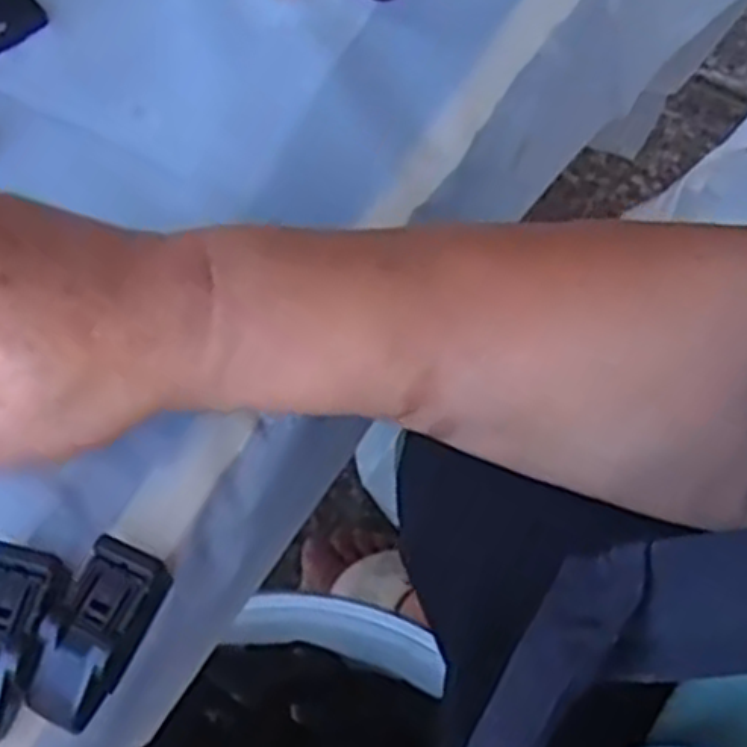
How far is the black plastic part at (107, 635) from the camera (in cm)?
28.4
